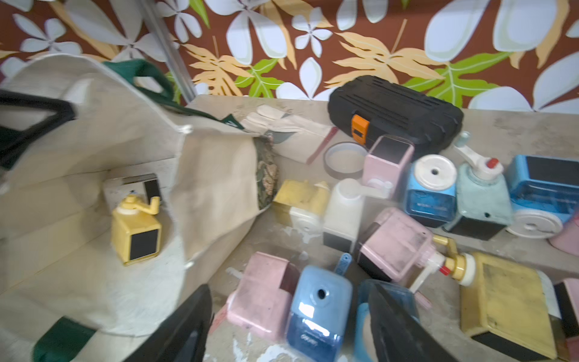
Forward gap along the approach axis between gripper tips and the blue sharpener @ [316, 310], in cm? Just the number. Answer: 6.2
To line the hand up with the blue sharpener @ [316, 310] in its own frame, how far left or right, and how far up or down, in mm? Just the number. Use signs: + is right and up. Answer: [26, -106]
